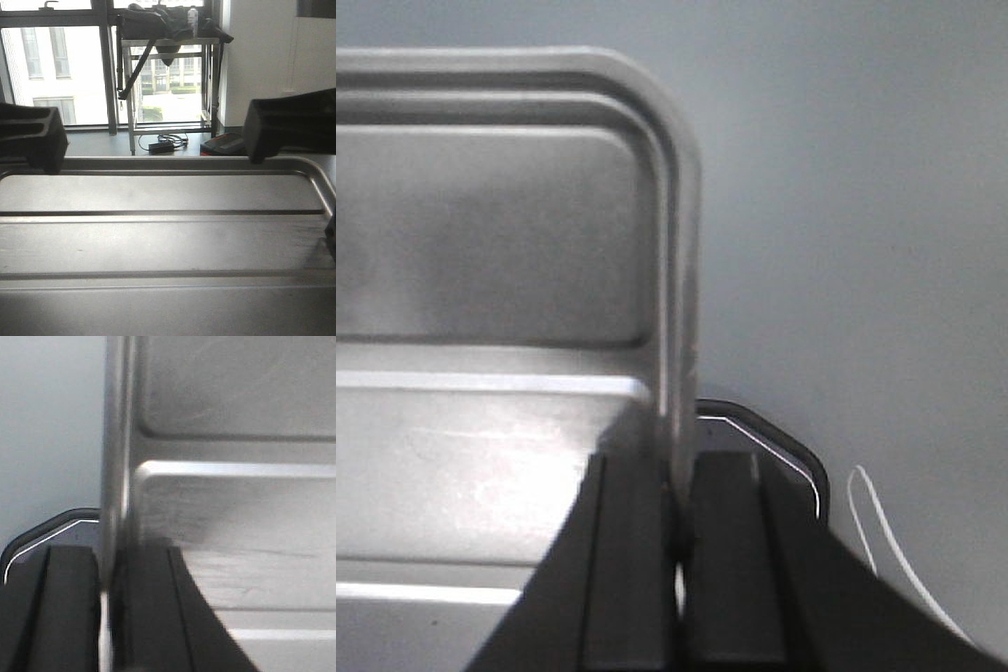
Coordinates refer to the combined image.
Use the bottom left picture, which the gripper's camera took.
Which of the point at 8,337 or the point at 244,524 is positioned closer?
the point at 244,524

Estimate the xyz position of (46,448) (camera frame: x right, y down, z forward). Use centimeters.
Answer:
(-21.8, -10.0, 91.1)

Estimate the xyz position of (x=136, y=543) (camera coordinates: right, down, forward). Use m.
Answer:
(-0.008, 0.010, 0.132)

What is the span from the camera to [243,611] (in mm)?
153

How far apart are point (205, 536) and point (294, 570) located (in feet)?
0.087

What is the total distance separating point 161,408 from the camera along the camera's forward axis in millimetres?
127

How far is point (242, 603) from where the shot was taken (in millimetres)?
153

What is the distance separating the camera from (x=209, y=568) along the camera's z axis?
145mm

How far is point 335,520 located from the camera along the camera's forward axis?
0.147 m

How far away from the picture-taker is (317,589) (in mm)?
151

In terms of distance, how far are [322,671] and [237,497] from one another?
61 mm

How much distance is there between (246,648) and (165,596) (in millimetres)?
69

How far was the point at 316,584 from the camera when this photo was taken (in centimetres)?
15.0

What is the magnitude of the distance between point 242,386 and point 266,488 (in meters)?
0.028

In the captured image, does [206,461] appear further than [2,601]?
Yes

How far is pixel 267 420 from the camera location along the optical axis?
13.2 centimetres

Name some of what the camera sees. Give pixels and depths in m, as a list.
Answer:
- tray (277, 452): 0.136 m

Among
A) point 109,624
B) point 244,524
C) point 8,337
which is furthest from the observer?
point 8,337
